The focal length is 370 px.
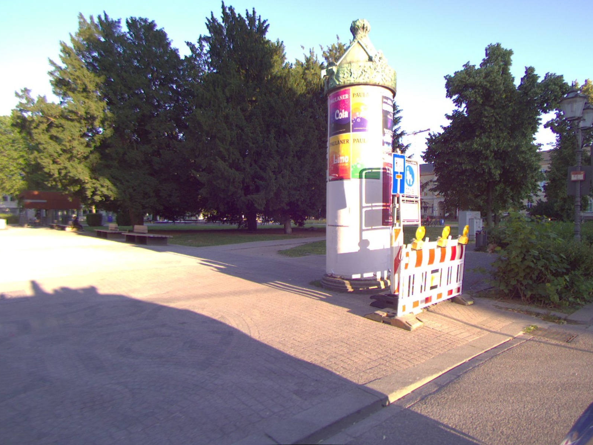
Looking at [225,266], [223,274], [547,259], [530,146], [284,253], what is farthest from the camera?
[530,146]

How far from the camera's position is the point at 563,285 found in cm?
629

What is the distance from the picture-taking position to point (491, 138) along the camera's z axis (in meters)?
22.4

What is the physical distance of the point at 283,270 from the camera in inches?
359

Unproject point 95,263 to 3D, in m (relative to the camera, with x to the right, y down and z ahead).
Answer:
(-5.20, 1.03, 9.78)

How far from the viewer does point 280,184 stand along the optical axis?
19995 millimetres

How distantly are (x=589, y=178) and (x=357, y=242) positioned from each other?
5.50 meters

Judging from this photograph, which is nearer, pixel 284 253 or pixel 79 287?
pixel 79 287

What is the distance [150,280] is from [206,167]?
16.3 meters

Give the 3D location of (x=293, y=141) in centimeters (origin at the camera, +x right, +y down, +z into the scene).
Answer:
(-14, -434, 2049)

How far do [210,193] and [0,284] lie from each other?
671 inches

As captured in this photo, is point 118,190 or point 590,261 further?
point 118,190

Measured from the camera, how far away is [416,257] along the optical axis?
5340 mm

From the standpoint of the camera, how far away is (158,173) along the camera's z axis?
26531mm

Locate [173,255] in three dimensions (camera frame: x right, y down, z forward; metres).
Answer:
(-3.90, 1.02, 11.91)

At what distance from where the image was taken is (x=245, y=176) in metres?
20.7

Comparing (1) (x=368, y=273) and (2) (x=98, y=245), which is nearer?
(1) (x=368, y=273)

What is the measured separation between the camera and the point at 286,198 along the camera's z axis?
789 inches

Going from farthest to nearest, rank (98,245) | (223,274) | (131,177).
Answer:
1. (131,177)
2. (98,245)
3. (223,274)

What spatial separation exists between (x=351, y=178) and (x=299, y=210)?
17268mm

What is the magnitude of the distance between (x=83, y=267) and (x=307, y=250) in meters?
7.09

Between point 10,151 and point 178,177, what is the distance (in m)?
60.8

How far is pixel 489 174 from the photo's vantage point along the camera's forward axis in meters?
22.3
